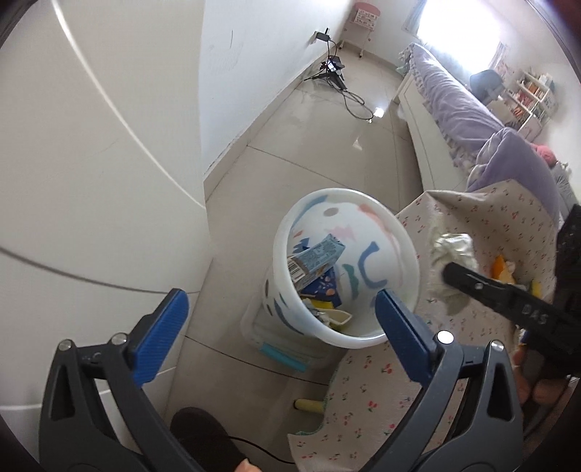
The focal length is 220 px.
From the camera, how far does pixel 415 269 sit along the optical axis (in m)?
0.243

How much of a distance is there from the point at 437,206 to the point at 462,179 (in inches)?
14.57

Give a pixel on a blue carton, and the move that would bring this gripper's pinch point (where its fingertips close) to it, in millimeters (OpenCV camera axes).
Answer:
(316, 258), offset (48, 5, 166)

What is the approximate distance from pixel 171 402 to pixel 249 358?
0.211 metres

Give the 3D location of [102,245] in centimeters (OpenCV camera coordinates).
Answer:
(-11.3, 1.1, 10.8)

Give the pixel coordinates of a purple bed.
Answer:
(454, 98)

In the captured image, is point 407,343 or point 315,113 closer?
point 407,343

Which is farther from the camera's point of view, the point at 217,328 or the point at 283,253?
the point at 217,328

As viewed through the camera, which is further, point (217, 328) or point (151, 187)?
point (217, 328)

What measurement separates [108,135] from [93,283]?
0.300 feet

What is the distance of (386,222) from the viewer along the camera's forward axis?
278mm

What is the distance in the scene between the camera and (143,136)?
0.384 ft

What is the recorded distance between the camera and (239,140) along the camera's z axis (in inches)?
24.64

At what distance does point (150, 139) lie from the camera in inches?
4.94

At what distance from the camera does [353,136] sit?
903mm

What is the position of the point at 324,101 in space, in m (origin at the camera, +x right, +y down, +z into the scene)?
(0.224, -0.664, 1.016)

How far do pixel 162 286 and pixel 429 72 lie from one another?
134.8 cm

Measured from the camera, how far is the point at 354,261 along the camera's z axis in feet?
1.173

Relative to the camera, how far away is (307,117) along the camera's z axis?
890 mm

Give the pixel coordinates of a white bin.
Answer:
(349, 222)
